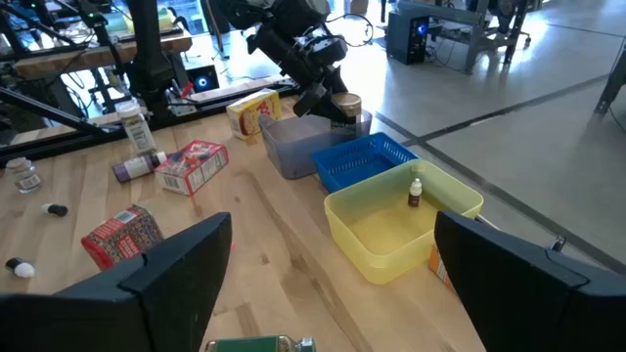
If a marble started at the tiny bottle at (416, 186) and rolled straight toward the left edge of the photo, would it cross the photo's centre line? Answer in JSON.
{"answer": "yes"}

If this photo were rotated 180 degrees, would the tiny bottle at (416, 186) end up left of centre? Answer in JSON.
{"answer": "yes"}

